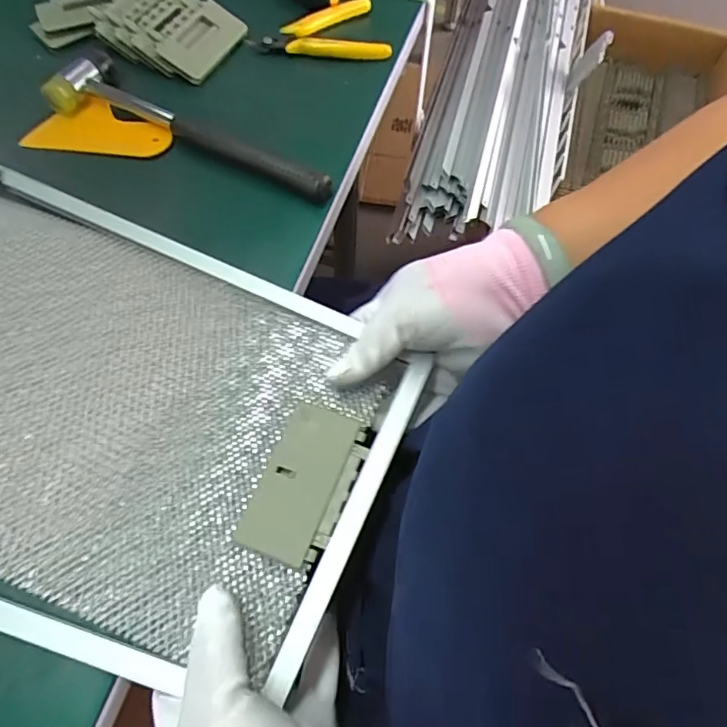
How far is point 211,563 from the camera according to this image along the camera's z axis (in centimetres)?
27.3

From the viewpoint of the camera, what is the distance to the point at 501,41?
729 mm

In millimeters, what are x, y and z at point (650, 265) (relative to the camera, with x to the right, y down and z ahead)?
(90, -31, 166)

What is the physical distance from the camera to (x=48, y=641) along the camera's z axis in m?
0.246

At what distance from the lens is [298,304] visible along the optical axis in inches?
13.20

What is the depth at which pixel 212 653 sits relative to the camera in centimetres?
22.2

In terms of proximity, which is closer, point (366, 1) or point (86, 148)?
point (86, 148)

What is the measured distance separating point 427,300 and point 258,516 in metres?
0.148

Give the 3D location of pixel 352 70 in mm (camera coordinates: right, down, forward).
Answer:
(-10, -260, 470)

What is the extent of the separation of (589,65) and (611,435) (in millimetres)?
678

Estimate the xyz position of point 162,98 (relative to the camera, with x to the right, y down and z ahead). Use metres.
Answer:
(-0.176, -0.232, 0.464)

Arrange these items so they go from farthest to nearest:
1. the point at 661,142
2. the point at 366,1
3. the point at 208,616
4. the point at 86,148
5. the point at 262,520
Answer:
the point at 366,1, the point at 86,148, the point at 661,142, the point at 262,520, the point at 208,616

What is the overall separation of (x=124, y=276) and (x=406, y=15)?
1.276 ft

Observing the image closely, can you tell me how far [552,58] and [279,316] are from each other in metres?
0.618

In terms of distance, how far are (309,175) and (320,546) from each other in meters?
0.255

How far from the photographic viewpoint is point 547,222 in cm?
30.4

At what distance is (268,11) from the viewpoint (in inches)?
21.60

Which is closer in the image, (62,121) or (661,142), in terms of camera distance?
(661,142)

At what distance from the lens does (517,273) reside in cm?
28.8

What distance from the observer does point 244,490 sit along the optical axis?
0.291 m

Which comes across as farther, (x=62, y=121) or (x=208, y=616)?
(x=62, y=121)

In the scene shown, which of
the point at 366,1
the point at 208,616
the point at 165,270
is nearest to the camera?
the point at 208,616

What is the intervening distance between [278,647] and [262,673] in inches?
0.50
